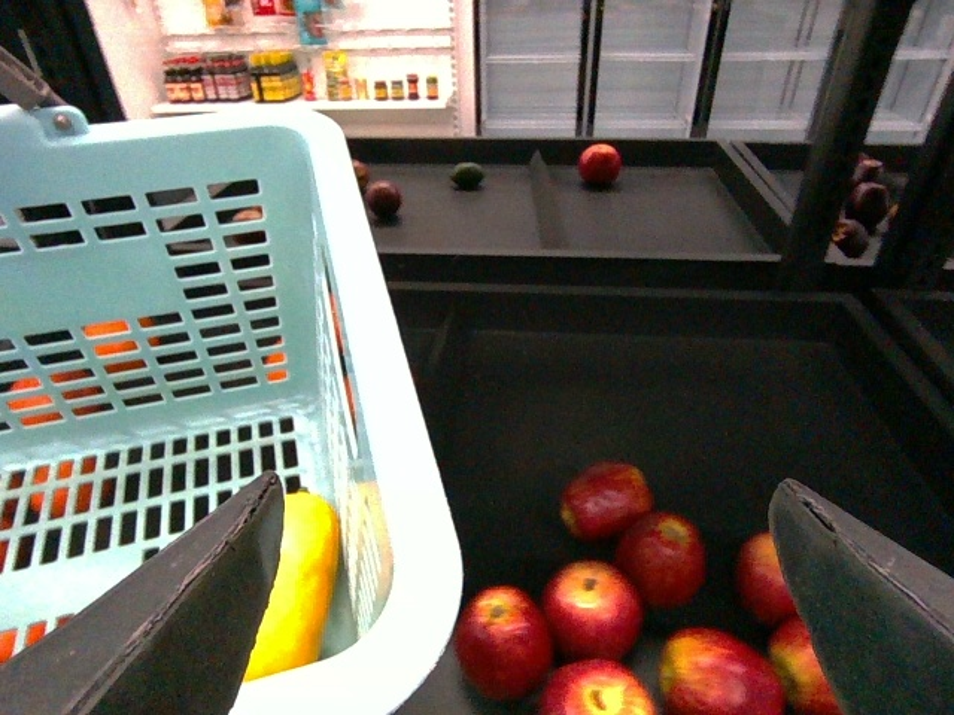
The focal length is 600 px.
[request] sideways move needed to align with the apple in mm? Reply in plain English.
[reply] It comes to 84 mm to the right.
[request] vertical gripper-frame offset to the apple in mm? Reply in plain English.
[reply] 334 mm down relative to the gripper axis.
[request] In the approach direction, what's the distance between the fingertips and the apple in mm? Reply in plain English.
[reply] 235 mm ahead.
